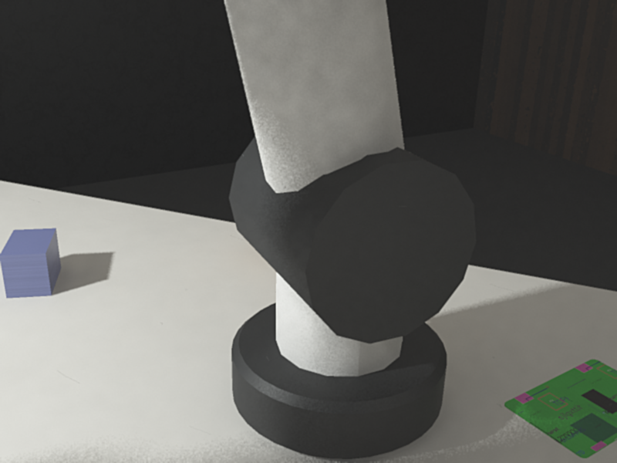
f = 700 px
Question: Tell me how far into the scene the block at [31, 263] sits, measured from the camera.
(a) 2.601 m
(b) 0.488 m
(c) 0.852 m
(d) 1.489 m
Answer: (b)

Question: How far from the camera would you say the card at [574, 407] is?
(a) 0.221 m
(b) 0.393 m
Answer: (b)

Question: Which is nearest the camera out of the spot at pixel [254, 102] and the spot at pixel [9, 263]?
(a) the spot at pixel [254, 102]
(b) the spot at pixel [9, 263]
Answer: (a)

